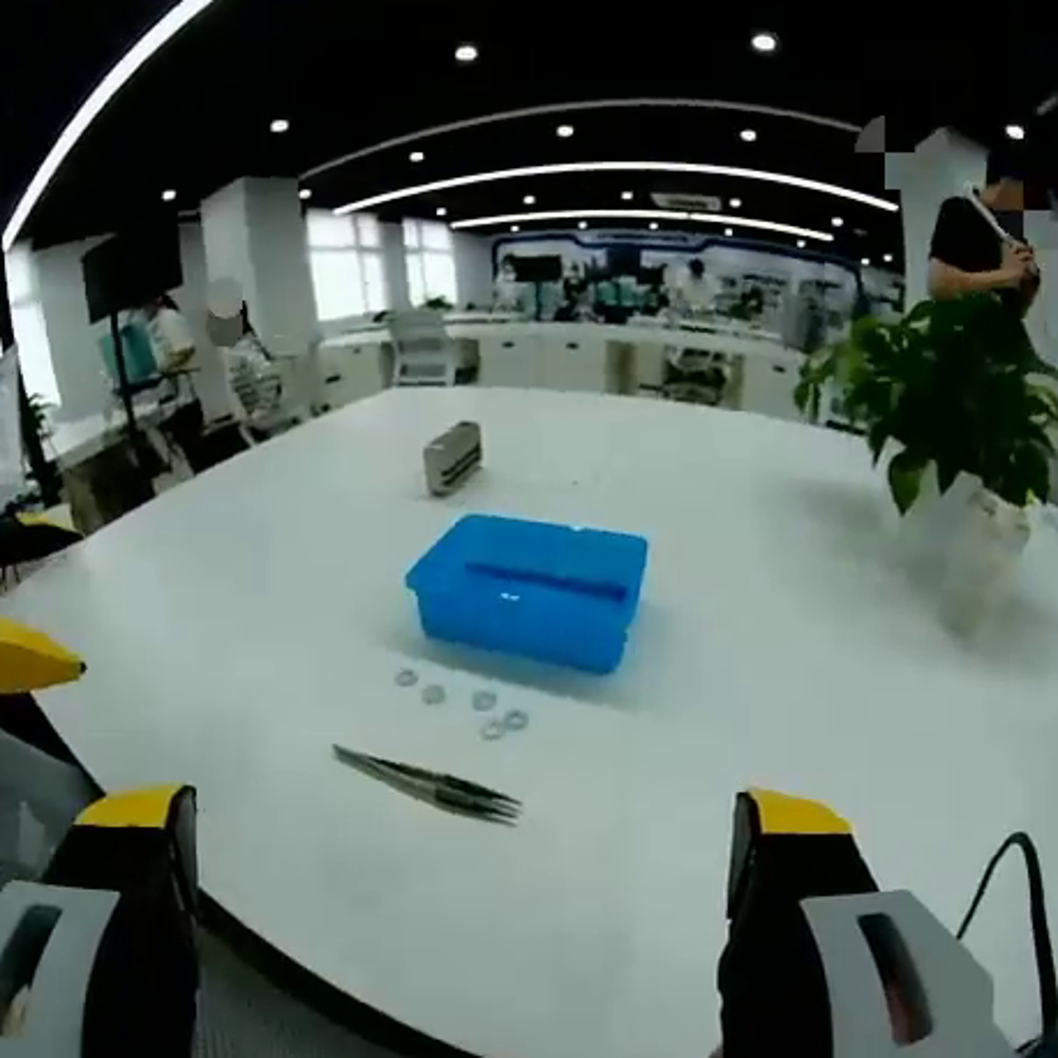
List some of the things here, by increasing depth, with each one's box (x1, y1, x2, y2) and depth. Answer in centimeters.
1. blue plastic box: [407, 515, 647, 675], 41.5 cm
2. black monitor: [81, 219, 182, 323], 128.8 cm
3. gray mesh chair: [388, 310, 460, 386], 298.1 cm
4. black monitor: [605, 245, 642, 277], 468.7 cm
5. black monitor: [511, 254, 564, 284], 486.3 cm

